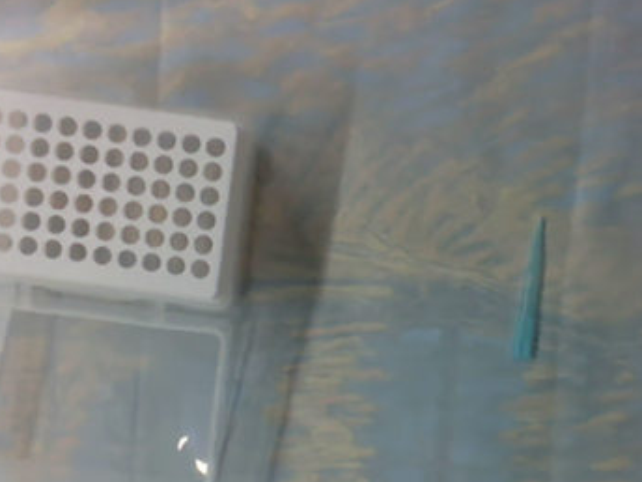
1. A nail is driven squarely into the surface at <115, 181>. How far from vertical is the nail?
2 degrees
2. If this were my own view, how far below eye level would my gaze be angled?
87 degrees
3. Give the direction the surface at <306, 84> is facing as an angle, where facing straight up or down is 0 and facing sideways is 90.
0 degrees
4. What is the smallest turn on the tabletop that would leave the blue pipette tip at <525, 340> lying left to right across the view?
83 degrees
